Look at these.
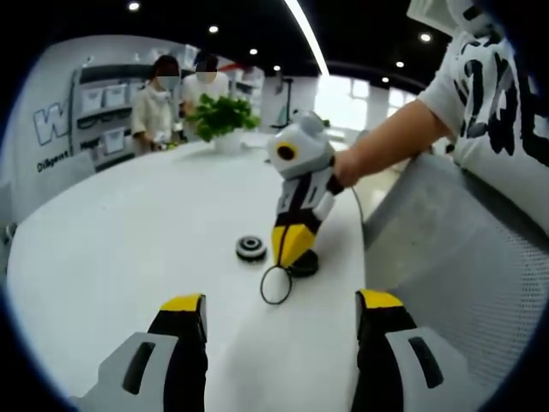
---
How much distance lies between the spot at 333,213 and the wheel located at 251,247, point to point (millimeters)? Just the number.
211
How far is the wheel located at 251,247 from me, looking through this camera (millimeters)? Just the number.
237
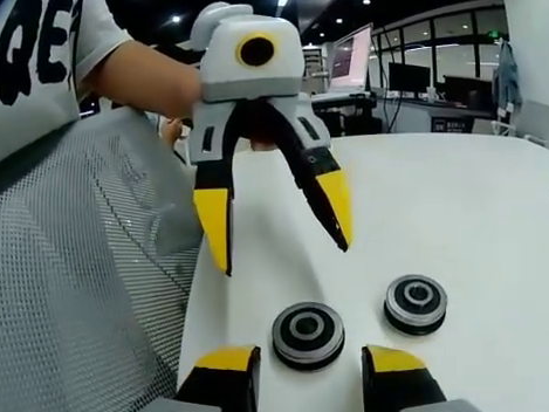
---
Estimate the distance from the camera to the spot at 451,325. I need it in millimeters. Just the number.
123
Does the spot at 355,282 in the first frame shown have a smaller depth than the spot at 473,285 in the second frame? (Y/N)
N
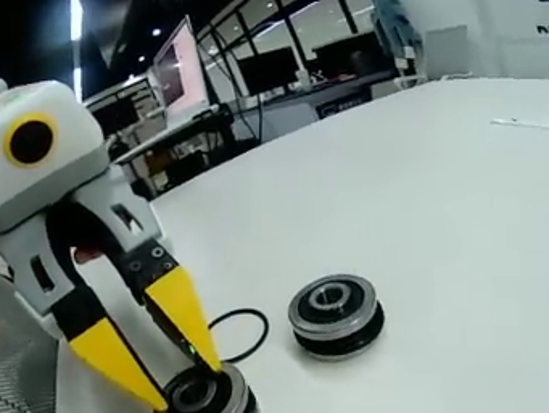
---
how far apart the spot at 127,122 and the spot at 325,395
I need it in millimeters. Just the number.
2856
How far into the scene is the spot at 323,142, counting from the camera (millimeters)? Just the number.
570
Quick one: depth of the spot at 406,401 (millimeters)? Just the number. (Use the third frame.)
108
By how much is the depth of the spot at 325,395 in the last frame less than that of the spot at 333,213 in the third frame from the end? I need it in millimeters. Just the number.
252
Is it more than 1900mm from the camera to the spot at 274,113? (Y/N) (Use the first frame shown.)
Y
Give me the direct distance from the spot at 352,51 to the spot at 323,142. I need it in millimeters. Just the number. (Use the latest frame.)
1967
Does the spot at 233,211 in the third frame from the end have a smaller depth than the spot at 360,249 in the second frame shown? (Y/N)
N
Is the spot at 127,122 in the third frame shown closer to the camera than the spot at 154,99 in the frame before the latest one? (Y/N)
N
